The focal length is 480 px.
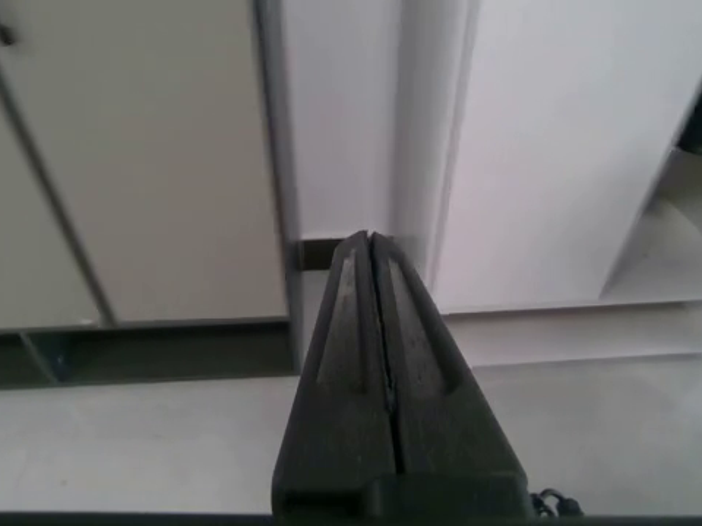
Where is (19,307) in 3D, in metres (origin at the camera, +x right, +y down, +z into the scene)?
(-0.355, 0.048, 0.493)

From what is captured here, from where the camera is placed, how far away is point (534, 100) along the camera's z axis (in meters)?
0.39

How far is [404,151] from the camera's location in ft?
1.84

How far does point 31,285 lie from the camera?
47.6 cm

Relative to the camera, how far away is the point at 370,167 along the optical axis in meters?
0.65

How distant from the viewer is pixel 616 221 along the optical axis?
1.540 ft

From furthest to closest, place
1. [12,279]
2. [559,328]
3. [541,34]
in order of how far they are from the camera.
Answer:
[559,328], [12,279], [541,34]

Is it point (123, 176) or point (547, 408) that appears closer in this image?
point (123, 176)

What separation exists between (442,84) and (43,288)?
437 mm

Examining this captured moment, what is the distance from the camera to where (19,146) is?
1.261 ft

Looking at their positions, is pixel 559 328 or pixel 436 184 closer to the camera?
pixel 436 184

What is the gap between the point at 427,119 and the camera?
441mm

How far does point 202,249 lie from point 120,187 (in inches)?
3.63

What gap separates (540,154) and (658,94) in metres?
0.10

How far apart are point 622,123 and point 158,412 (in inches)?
22.26

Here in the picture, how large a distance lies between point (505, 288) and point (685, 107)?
0.730ft

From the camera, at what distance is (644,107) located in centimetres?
39.6

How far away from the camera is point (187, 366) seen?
1.934 ft

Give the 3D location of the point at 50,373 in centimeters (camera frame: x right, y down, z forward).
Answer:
(-36.3, 13.3, 55.5)

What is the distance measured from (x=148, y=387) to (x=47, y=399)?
0.409 feet

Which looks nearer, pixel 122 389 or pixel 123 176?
pixel 123 176

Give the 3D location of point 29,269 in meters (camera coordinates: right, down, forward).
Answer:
(-0.322, 0.007, 0.462)

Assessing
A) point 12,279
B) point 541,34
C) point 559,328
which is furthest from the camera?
point 559,328
